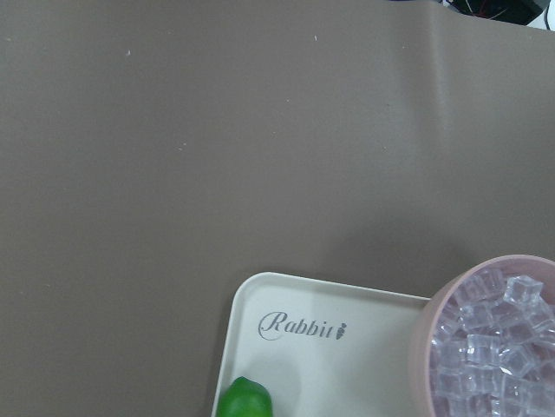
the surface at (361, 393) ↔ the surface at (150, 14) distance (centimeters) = 45.9
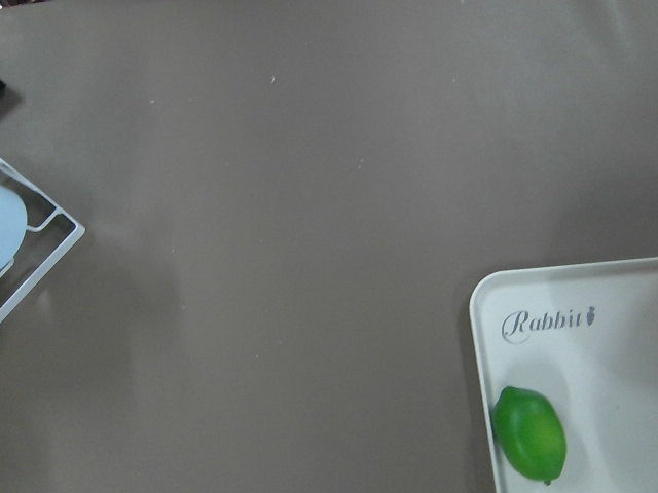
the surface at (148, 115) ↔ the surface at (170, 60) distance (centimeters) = 6.4
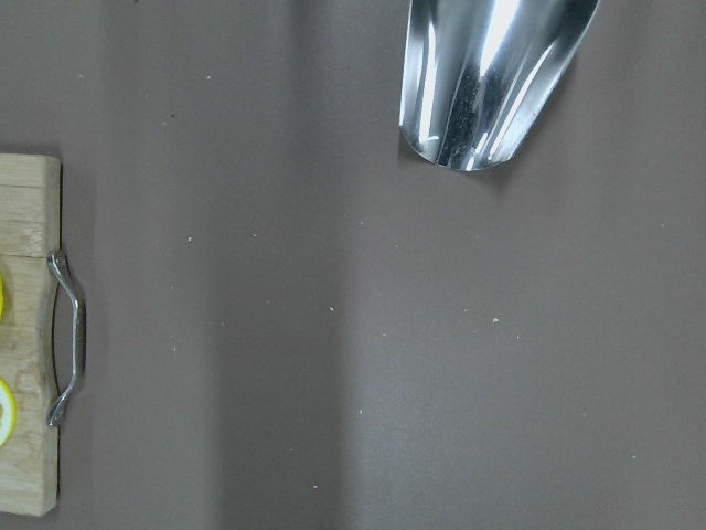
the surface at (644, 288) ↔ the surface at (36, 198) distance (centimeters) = 38.7
